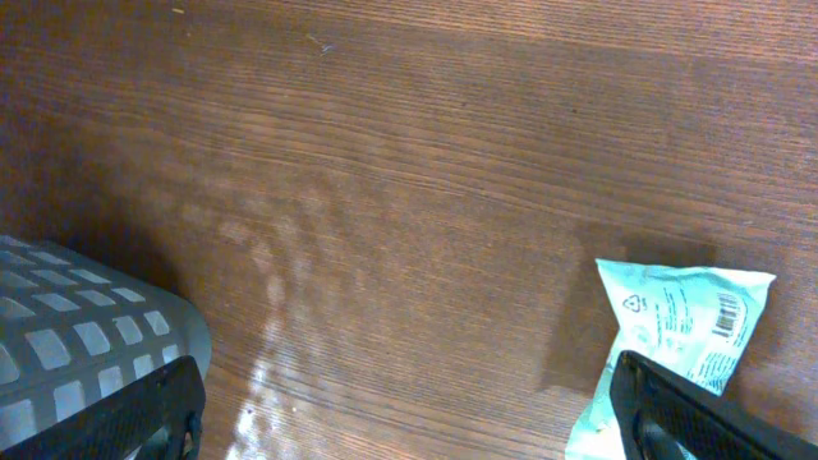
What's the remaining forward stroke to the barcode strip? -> around 101 mm
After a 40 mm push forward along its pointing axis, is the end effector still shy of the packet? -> yes
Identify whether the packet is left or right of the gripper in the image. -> right
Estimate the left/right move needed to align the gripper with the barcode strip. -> 163 mm right
